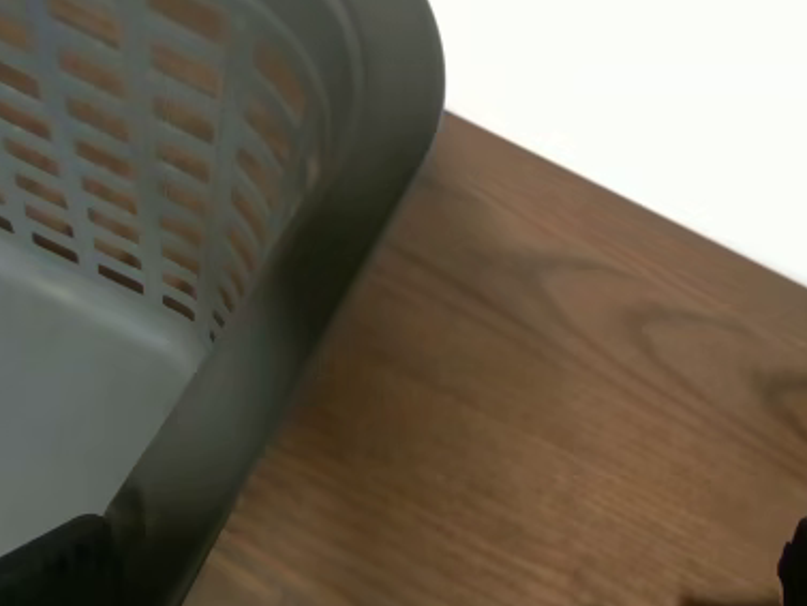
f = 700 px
Measured along the approach axis, the fingertips are short of the grey basket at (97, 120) by 193 millimetres.
Seen from the hand camera, aiming at the grey basket calls for a shift up.
Measured left/right from the fingertips, the grey basket sits 128 millimetres to the left.
